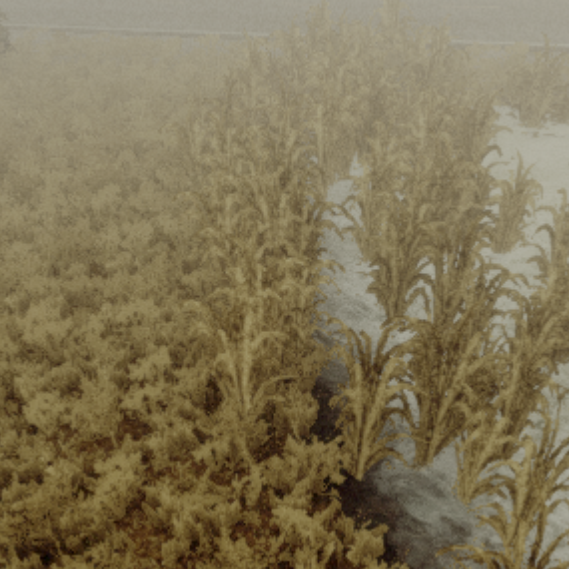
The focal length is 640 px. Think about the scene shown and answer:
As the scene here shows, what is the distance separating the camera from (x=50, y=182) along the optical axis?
12.3 m

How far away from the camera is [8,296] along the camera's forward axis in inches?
360

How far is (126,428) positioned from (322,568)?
10.1ft

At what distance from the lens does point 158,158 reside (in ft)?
42.0

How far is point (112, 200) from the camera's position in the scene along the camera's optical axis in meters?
11.2

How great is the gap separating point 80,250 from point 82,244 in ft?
0.54

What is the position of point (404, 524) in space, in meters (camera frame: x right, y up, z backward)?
(1.12, -2.26, -5.73)

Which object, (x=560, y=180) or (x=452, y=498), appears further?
(x=560, y=180)

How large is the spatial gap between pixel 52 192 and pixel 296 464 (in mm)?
8116

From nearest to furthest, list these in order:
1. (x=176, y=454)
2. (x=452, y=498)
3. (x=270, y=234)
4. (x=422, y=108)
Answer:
(x=452, y=498)
(x=176, y=454)
(x=270, y=234)
(x=422, y=108)

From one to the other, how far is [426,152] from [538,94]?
3925 millimetres

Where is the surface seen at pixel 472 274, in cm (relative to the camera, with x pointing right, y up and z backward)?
(209, 6, -726)

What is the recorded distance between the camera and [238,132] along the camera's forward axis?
32.4 ft

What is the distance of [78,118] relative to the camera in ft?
49.2

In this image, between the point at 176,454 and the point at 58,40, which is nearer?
the point at 176,454

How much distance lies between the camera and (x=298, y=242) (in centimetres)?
823

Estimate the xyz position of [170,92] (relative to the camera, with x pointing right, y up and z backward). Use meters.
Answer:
(-2.83, 4.59, -16.73)

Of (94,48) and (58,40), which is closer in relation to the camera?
(94,48)

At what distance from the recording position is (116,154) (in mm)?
14134

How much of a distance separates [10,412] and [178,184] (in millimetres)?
6120

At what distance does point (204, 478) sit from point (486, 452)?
8.60 ft

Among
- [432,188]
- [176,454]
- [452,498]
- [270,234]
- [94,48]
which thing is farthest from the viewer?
[94,48]

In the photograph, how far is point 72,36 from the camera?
23922 mm
